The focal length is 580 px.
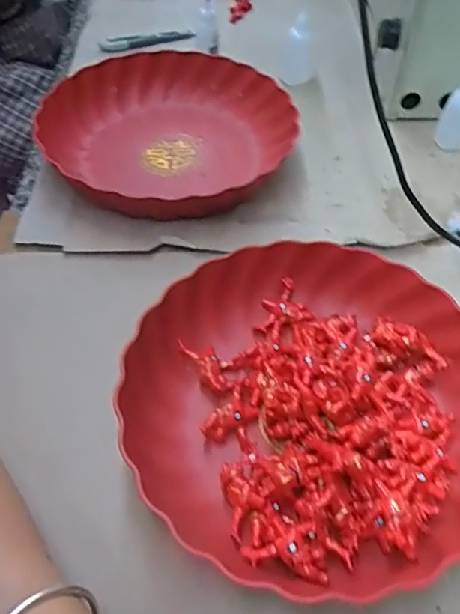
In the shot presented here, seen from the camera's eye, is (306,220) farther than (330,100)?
No

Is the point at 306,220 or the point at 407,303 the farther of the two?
the point at 306,220

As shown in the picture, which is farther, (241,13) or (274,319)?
(241,13)

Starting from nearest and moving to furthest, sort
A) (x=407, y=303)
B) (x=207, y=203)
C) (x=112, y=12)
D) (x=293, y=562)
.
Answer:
(x=293, y=562) → (x=407, y=303) → (x=207, y=203) → (x=112, y=12)

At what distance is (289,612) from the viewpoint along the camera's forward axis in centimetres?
33.2

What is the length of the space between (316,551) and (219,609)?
6.4cm

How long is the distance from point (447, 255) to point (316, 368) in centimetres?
19.1

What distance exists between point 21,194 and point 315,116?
0.33m

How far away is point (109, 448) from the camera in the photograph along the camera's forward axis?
0.66 m

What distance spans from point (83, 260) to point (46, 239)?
34 mm

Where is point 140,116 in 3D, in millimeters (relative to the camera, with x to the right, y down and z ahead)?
(-97, -207, 627)

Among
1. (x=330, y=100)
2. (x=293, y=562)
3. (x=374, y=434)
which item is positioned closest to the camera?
(x=293, y=562)

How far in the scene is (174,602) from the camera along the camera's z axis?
0.34 m

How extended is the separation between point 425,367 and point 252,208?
218 mm

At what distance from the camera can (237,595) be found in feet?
1.10

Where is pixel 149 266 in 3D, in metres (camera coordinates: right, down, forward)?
(-0.068, -0.035, 0.497)

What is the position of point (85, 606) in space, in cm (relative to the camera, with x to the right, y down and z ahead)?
(-7.0, 14.5, 29.2)

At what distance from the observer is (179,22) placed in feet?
2.53

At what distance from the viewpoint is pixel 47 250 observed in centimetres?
48.7

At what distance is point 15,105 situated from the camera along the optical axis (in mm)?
788

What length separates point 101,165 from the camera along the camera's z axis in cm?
58.9

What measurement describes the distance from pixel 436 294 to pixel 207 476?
0.21 m

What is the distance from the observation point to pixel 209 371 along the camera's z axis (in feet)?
1.33
